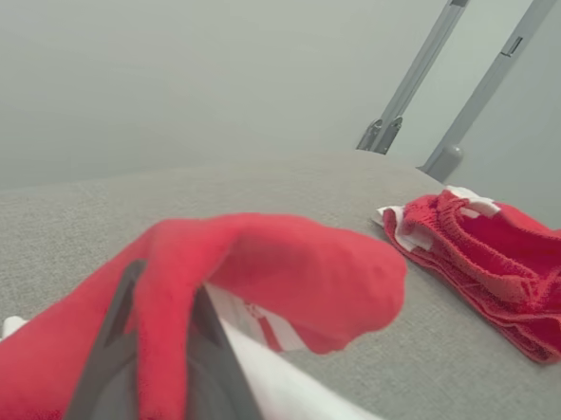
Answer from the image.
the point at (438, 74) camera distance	1.041 meters
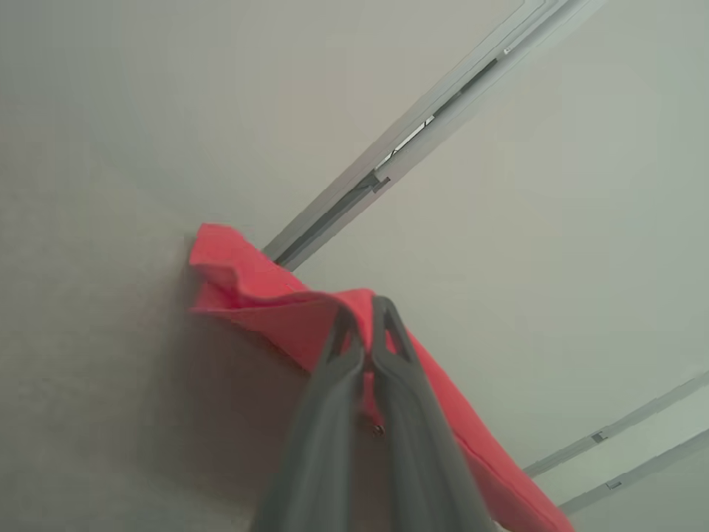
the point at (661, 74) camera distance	0.525 meters
